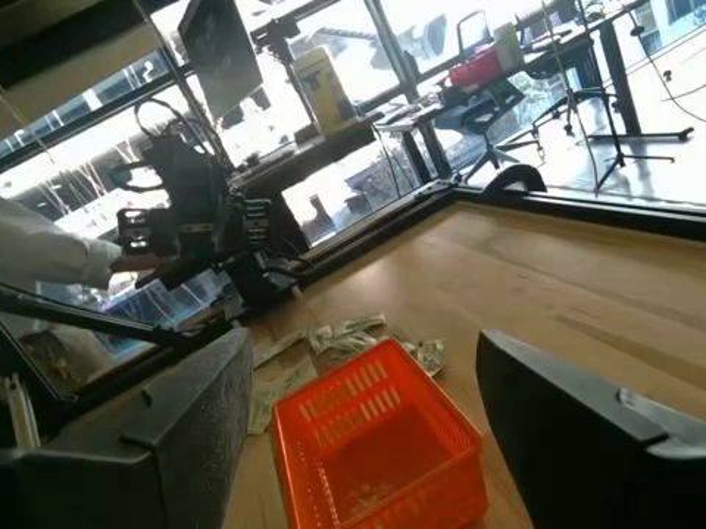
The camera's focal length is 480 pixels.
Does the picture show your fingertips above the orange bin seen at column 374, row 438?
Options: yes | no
yes
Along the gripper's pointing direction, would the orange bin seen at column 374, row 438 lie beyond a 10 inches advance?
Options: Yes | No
No
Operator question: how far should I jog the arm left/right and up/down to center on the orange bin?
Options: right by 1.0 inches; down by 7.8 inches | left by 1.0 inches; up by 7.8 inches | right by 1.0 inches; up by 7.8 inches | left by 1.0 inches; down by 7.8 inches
right by 1.0 inches; down by 7.8 inches
